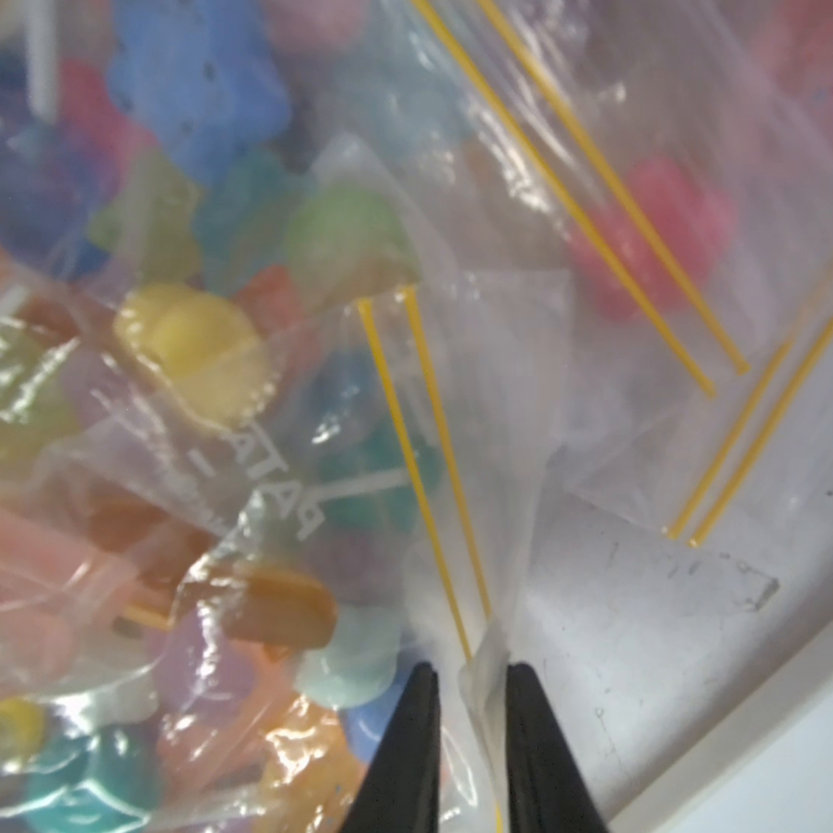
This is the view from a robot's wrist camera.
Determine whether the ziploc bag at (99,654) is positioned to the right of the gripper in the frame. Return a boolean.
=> False
